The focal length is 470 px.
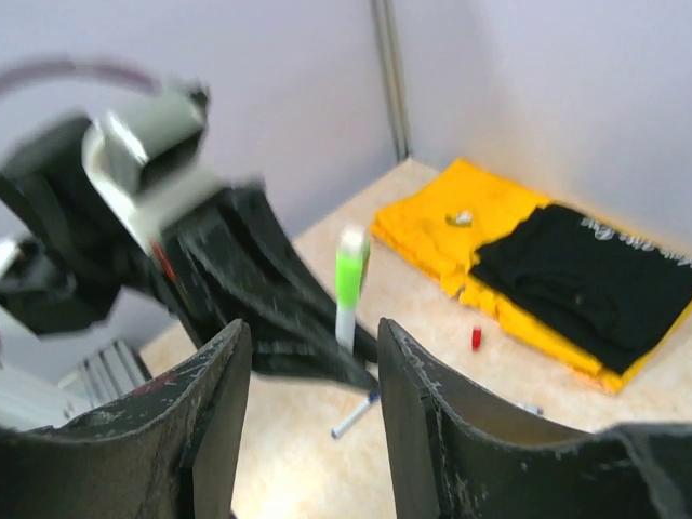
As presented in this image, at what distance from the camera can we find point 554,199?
33.53 inches

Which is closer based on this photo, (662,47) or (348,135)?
(662,47)

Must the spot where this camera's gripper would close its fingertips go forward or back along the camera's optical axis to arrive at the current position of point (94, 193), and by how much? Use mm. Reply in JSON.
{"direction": "forward", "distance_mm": 112}

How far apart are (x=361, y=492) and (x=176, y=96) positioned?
545mm

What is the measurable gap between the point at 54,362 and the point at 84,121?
2.313 feet

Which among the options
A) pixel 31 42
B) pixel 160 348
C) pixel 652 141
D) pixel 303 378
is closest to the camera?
pixel 303 378

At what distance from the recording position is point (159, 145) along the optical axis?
19.5 cm

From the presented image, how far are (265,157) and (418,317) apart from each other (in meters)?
0.415

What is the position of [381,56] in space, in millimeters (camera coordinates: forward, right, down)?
(948, 70, -409)

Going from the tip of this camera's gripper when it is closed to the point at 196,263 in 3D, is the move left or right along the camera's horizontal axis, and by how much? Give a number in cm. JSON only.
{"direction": "left", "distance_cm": 6.3}

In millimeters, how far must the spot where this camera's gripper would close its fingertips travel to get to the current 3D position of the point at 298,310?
92

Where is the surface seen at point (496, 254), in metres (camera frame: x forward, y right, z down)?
(0.764, 0.242, -0.008)

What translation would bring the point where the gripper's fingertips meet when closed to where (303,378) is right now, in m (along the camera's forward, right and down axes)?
(0.110, -0.014, 0.045)

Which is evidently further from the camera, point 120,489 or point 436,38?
point 436,38

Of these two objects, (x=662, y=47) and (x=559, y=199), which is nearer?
(x=662, y=47)

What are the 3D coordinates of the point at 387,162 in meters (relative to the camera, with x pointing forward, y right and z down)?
(1.103, 0.096, -0.226)

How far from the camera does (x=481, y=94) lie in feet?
2.770

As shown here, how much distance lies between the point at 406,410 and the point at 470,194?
856 millimetres

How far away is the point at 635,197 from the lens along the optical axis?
0.731 m

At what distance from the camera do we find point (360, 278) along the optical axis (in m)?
0.203

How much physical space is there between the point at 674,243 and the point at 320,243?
0.588 m

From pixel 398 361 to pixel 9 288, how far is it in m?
0.317

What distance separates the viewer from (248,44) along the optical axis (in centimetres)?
76.8

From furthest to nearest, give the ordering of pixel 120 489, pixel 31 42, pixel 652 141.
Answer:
pixel 652 141
pixel 31 42
pixel 120 489

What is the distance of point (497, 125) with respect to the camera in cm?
85.7

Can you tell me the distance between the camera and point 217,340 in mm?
116

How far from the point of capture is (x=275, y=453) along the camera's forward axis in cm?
65.3
